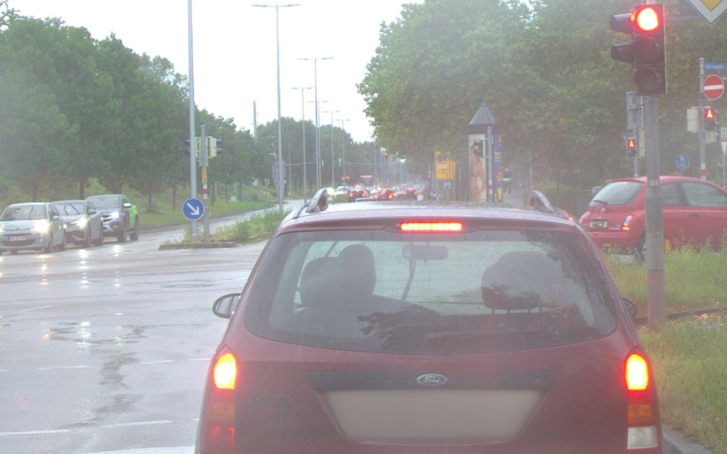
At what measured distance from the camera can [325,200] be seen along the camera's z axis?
6.18 m

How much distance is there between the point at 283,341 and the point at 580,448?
1024 mm

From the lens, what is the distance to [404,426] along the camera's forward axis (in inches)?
240

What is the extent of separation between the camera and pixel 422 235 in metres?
6.25

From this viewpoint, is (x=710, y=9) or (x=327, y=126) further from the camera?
(x=710, y=9)

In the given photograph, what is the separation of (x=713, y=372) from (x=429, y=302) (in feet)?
21.4

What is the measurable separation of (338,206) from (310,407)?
654 millimetres

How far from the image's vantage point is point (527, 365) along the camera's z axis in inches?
241

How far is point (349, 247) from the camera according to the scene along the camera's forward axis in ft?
20.1

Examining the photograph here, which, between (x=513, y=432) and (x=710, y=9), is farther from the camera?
(x=710, y=9)

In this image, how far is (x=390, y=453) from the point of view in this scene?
6.10m

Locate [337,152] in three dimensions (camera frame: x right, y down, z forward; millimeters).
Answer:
(-84, -240, 6087)

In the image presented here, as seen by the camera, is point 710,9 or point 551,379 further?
point 710,9

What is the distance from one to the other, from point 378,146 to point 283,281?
0.54 meters

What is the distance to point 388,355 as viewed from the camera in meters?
6.08

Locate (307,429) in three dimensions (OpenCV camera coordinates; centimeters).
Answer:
(-18, 65, 614)

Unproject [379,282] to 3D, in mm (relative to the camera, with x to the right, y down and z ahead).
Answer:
(52, 181, 6205)

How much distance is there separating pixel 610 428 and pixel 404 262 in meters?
0.85

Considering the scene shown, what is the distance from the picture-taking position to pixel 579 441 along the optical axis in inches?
237

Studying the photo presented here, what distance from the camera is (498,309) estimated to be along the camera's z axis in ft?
20.0

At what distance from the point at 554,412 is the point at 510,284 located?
0.44 meters
